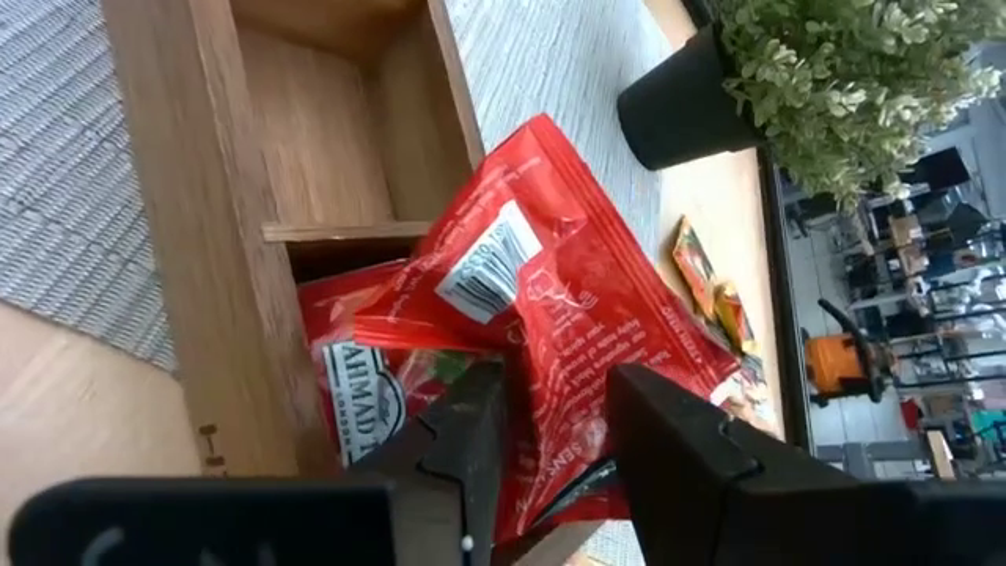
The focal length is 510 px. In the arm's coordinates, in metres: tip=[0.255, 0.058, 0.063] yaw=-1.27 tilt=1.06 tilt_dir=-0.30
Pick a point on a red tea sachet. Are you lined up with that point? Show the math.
Red tea sachet: at (550, 299)
Spot straight below the gripper: (556, 371)
Offset right in the image ≈ -0.010 m
Offset up in the image ≈ 0.011 m
Image right, in the arm's axes = (cos(yaw), sin(yaw)) = (cos(-1.27), sin(-1.27)) = (0.296, -0.955)
Image up, in the arm's axes = (-sin(yaw), cos(yaw)) = (0.955, 0.296)
Move = offset right * image right + offset up * image up = -0.010 * (0.296, -0.955) + 0.011 * (0.955, 0.296) = (0.008, 0.013) m
Target = tip + move = (0.255, 0.058) + (0.008, 0.013) = (0.263, 0.071) m
Length of the move = sqrt(0.008^2 + 0.013^2) = 0.015 m
Lined up (within 0.02 m)? 0.015 < 0.02, so yes
